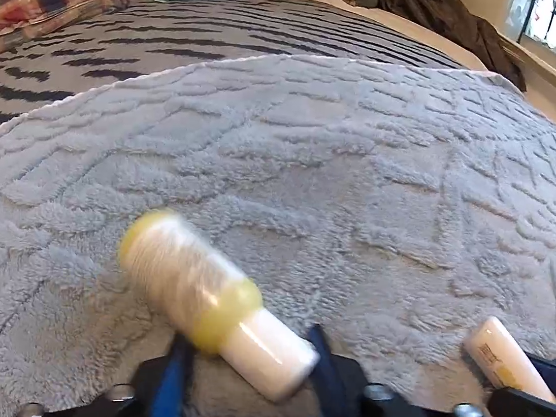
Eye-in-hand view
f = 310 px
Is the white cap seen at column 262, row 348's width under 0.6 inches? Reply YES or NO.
NO

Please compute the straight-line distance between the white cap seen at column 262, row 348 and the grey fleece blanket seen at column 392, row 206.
about 11.6 centimetres

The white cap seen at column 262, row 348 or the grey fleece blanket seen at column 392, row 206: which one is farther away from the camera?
the grey fleece blanket

